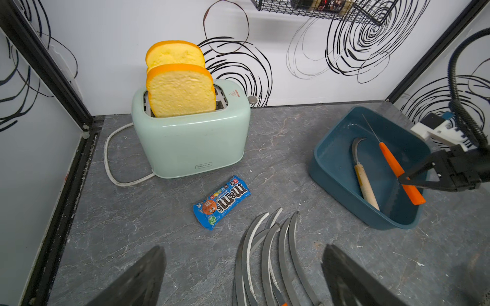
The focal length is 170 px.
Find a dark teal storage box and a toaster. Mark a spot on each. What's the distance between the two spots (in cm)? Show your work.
Dark teal storage box: pixel (414, 151), depth ≈ 52.6 cm
Toaster: pixel (194, 143), depth ≈ 33.0 cm
Difference across the image ≈ 61.9 cm
Depth difference = 52.6 - 33.0 = 19.6 cm
Total distance = √(difference across the image² + depth difference²) = √(61.9² + 19.6²) = 64.9 cm
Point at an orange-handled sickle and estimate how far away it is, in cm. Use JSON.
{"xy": [416, 196], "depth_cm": 35.0}
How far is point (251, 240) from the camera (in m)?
0.35
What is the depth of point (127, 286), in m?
0.07
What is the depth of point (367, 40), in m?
0.57
